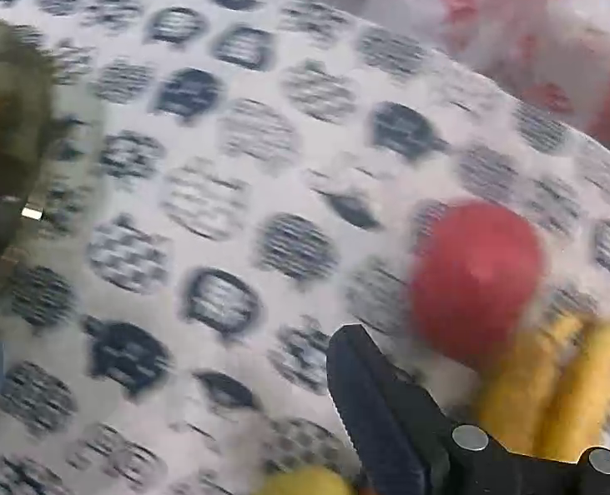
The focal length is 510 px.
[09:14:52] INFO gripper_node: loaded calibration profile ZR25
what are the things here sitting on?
a white cloth with a dark blue-grey print
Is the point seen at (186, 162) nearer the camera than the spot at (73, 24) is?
Yes
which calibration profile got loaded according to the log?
the log says profile ZR25 was loaded.
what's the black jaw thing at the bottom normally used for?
gripping and picking things up
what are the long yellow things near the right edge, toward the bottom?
they look like bananas
